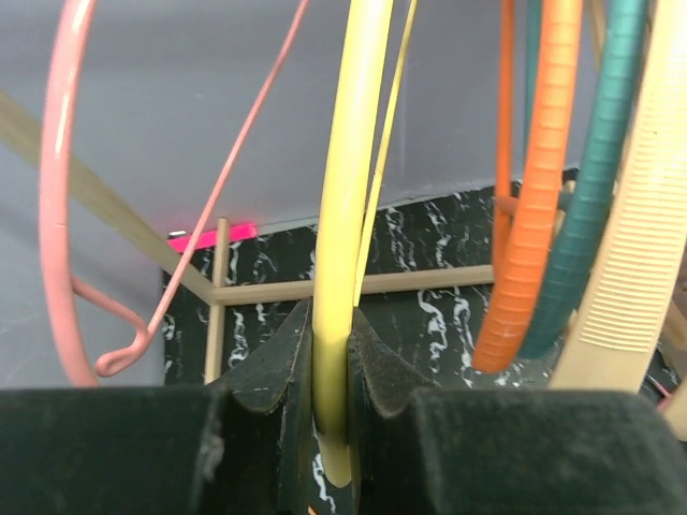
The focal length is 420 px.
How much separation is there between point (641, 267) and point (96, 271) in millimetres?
545

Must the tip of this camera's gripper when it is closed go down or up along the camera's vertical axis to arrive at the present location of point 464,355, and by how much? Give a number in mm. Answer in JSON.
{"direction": "down", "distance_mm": 108}

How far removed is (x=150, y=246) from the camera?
442 mm

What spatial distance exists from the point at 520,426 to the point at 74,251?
0.544 meters

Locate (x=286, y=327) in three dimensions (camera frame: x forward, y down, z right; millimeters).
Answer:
(117, 19, -14)

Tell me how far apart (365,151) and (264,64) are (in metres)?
0.377

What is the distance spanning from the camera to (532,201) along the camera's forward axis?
0.128 meters

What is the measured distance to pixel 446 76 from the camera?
480 millimetres

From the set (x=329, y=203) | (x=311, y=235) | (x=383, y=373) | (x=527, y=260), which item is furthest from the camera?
(x=311, y=235)

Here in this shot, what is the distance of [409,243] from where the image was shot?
636mm

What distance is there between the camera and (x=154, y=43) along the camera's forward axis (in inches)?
15.52

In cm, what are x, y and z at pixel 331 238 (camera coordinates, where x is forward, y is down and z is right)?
(10.9, -0.6, -0.1)

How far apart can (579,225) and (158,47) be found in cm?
41.3

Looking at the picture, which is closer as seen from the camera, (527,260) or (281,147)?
(527,260)

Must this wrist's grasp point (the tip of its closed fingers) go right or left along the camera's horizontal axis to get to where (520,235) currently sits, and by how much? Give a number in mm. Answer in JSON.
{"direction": "right", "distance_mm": 60}

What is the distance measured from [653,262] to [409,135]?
477mm

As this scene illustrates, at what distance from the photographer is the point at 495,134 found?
591 mm

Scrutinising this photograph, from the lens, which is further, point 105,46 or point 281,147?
point 281,147

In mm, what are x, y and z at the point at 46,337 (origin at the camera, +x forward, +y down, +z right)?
(417, 77, -289)

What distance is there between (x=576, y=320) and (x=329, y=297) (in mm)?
79

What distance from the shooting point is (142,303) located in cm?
60.3

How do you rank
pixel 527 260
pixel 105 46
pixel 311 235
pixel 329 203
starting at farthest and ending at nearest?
pixel 311 235 → pixel 105 46 → pixel 527 260 → pixel 329 203

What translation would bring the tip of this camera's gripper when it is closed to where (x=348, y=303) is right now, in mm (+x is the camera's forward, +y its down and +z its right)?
(-37, -7, 5)

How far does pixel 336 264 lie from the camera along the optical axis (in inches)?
4.30

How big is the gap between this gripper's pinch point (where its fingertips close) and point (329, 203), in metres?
0.052

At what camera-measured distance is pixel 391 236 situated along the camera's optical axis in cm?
64.4

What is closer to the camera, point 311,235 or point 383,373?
point 383,373
